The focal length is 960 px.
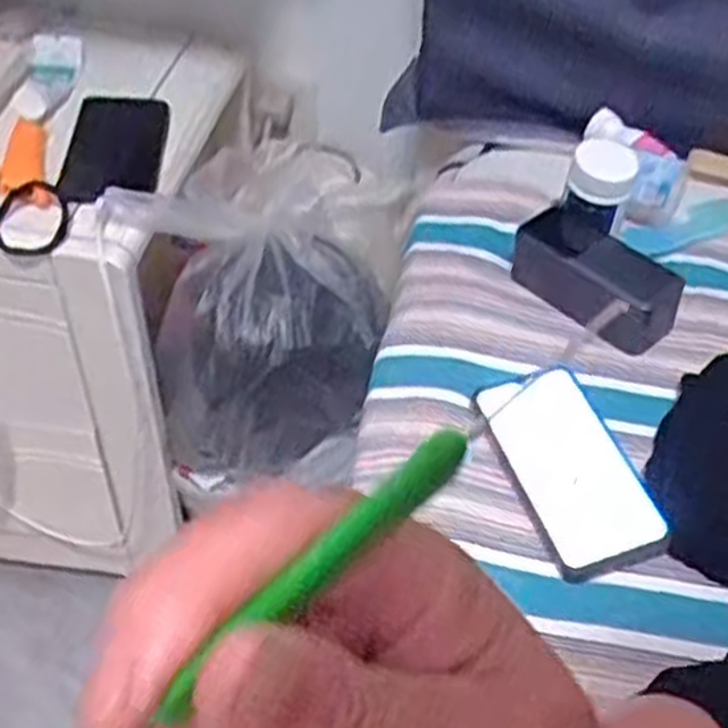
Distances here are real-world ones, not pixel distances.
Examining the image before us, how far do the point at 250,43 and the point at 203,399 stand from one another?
61.4 centimetres

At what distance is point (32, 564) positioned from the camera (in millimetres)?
1233

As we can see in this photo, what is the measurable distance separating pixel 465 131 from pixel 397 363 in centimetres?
35.9

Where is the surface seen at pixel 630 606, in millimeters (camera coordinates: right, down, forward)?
(160, 146, 554)

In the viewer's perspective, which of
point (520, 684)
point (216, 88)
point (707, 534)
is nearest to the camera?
point (520, 684)

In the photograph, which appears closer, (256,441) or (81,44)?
(256,441)

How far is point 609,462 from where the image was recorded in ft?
2.05

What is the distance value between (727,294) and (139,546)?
28.02 inches

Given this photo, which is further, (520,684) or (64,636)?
(64,636)

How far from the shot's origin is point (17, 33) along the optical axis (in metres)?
1.22

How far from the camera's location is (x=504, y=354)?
71.8 centimetres

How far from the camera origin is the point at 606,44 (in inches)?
38.44

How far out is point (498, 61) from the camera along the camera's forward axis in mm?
1043

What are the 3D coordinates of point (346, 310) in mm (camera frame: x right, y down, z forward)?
(-14, -49, 936)

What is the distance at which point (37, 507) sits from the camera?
3.691 ft

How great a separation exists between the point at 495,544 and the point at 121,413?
1.749ft

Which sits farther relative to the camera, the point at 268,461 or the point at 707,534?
the point at 268,461

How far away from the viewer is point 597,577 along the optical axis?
22.35 inches

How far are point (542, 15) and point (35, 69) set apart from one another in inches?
22.01

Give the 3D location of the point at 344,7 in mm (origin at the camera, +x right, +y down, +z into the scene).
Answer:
(-17, -431, 1241)

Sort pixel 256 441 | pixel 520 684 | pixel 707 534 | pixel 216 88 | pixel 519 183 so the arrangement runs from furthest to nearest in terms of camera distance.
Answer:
pixel 216 88
pixel 256 441
pixel 519 183
pixel 707 534
pixel 520 684

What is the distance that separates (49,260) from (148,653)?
802 mm

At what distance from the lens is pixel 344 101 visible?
1.37 m
